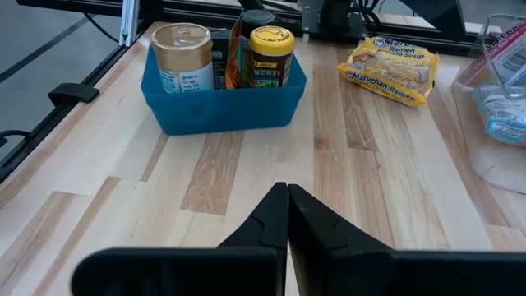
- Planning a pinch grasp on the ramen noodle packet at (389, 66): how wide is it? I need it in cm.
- approx. 12.8 centimeters
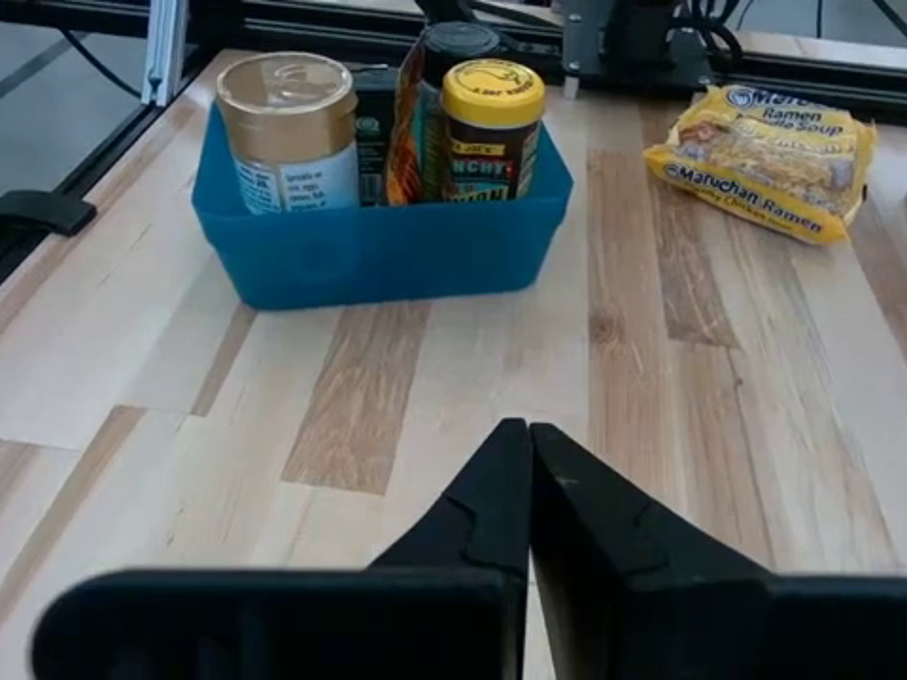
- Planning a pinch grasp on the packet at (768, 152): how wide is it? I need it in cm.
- approx. 12.6 centimeters
